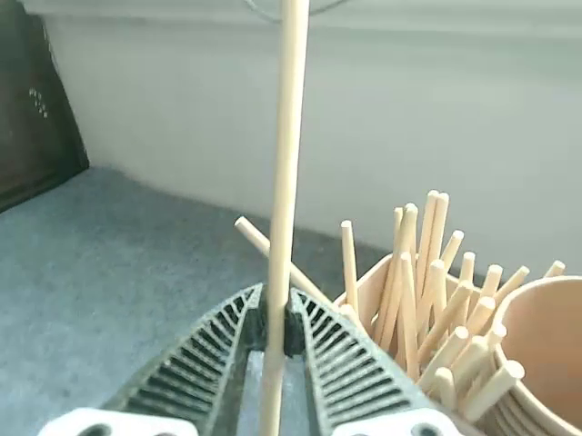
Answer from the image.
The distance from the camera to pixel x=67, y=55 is 57.9 cm.
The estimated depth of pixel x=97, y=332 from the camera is 40.8 cm.
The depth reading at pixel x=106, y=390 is 35.4 cm.
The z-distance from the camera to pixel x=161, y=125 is 56.2 cm.
